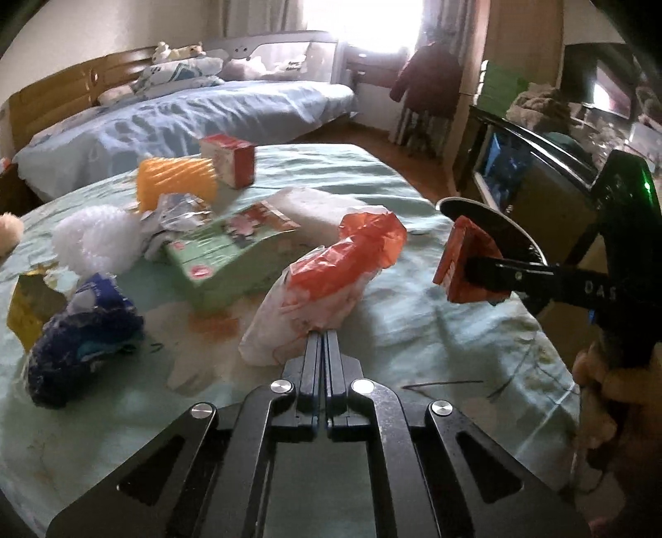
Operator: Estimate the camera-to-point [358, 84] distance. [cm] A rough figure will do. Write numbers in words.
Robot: two hundred eight centimetres
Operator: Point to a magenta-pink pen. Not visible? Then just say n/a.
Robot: n/a
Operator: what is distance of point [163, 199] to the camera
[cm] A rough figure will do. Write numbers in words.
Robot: sixteen centimetres
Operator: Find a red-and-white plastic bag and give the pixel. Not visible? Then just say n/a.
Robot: [327, 282]
